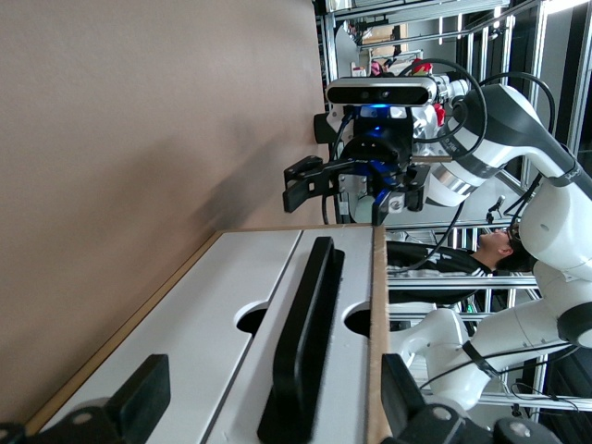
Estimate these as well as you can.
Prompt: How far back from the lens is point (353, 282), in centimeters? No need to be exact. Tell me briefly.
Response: The distance between the lens and point (353, 282) is 31 cm.

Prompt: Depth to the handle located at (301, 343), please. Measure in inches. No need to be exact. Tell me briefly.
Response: The estimated depth of the handle located at (301, 343) from the camera is 8 in.

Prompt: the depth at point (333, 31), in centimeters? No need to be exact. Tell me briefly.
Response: Point (333, 31) has a depth from the camera of 185 cm.

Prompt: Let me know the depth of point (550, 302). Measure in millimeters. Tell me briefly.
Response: Relative to the camera, point (550, 302) sits at a depth of 685 mm.

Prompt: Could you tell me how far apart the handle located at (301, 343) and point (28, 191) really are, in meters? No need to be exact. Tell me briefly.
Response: A straight line from the handle located at (301, 343) to point (28, 191) would be 0.19 m long.

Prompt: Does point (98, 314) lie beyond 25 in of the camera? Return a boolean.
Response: false

